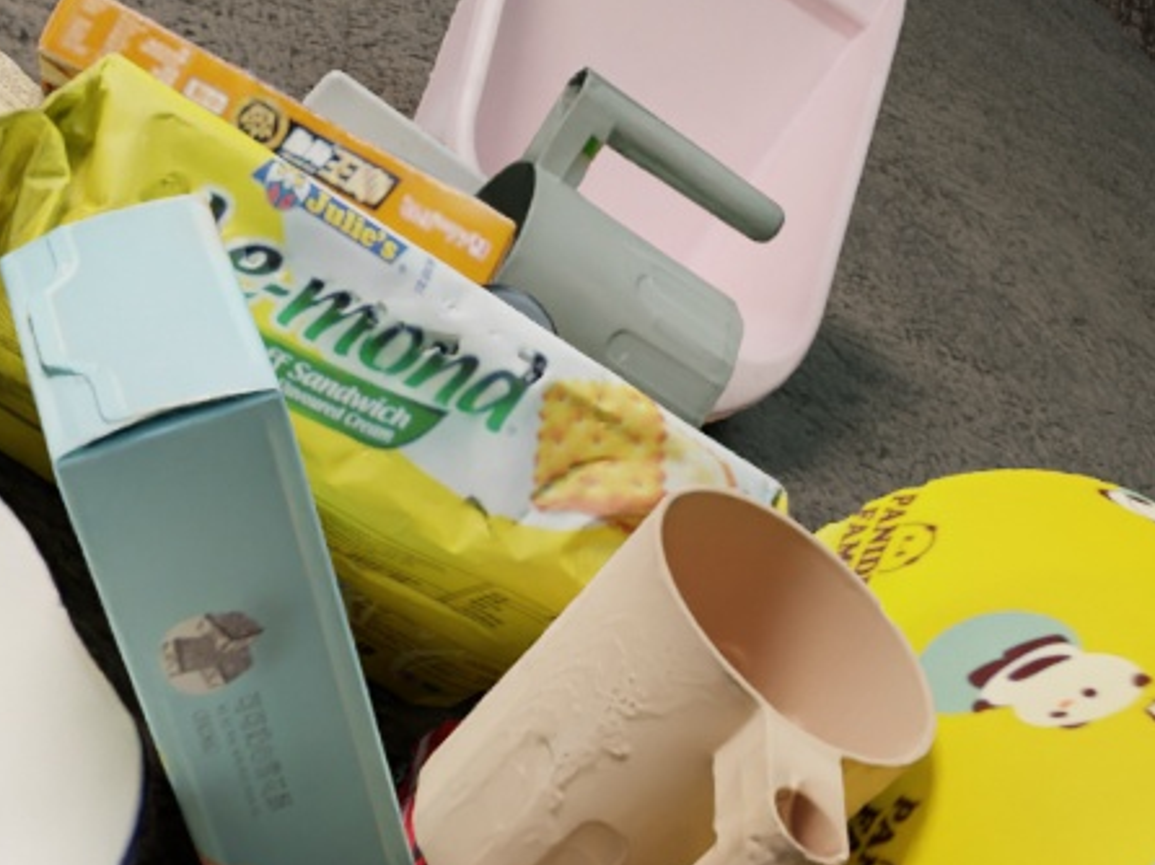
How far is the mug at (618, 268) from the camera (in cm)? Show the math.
Edge pixels: (482, 185), (735, 367)
True size ≈ 11.9 cm
Size in pixels = sqrt((735 - 482)^2 + (367 - 185)^2) = 312 px
Focal length ≈ 2380 px
Depth = focal length * true size / size in pixels = 2380 * 11.9 / 312 = 90.8 cm
